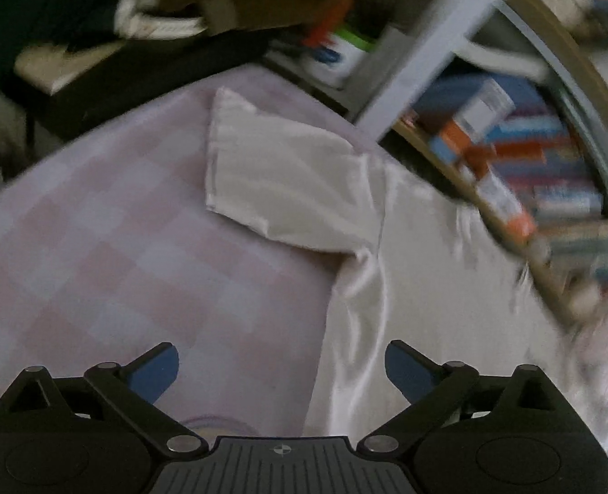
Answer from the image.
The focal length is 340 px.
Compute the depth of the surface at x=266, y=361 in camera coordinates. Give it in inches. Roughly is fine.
From where the picture was taken, the surface at x=266, y=361 is about 7 inches away.
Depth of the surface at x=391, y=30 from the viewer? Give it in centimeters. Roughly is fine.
From the viewpoint of this photo, the surface at x=391, y=30 is 42 centimeters away.
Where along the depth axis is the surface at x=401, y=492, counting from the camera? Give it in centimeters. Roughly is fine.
The range from the camera to the surface at x=401, y=492 is 4 centimeters.
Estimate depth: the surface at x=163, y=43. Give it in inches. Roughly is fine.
Relative to the camera, the surface at x=163, y=43 sits at a depth of 11 inches.
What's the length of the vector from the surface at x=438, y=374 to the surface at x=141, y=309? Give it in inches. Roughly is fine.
The estimated distance from the surface at x=141, y=309 to the surface at x=438, y=374 is 6 inches.
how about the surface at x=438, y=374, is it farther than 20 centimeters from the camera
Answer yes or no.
no
